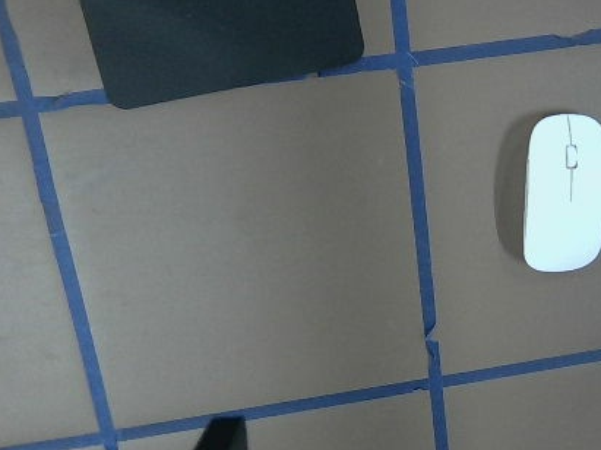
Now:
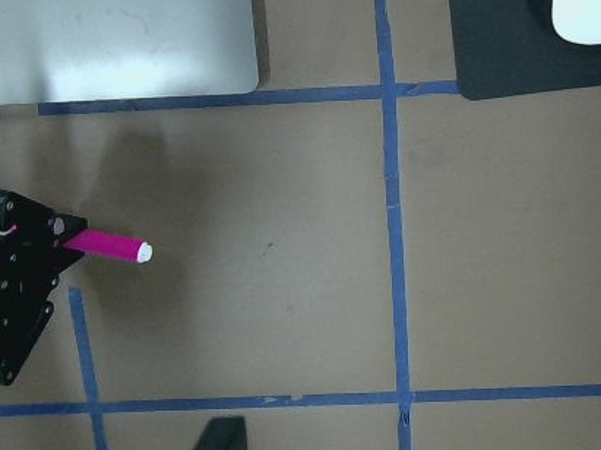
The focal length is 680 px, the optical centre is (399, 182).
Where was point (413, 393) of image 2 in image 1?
[117, 432]
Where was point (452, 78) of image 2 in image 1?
[98, 86]
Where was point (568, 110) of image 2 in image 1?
[235, 112]
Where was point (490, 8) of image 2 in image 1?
[127, 6]
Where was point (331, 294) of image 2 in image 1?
[4, 336]
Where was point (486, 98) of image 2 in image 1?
[140, 106]
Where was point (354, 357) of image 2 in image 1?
[44, 401]
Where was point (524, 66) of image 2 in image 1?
[177, 68]
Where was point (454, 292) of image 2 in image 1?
[144, 319]
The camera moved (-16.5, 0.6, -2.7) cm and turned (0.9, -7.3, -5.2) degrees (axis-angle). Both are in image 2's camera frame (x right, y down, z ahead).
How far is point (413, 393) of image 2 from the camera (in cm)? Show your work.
In image 1: (117, 432)
Lens distortion: small
Corrected for the turn = (117, 432) rotated by (-0.9, 7.3, 5.2) degrees = (192, 411)
Disparity in x = 192 − 413 = -221 px
Pixels from centre = 192 − 399 = -207 px
Depth = (focal length × move right − pixels from centre × move ahead) / disparity = (680 × (-16.5) − (-207) × (-2.7)) / (-221) = (-11220 − 558.9) / (-221) = -11778.9 / (-221) = 53.3 cm
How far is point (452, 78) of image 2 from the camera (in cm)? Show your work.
In image 1: (98, 86)
Lens distortion: small
Corrected for the turn = (98, 86) rotated by (-0.9, 7.3, 5.2) degrees = (206, 79)
Disparity in x = 206 − 452 = -246 px
Pixels from centre = 206 − 399 = -193 px
Depth = (focal length × move right − pixels from centre × move ahead) / disparity = (680 × (-16.5) − (-193) × (-2.7)) / (-246) = (-11220 − 521.1) / (-246) = -11741.1 / (-246) = 47.7 cm
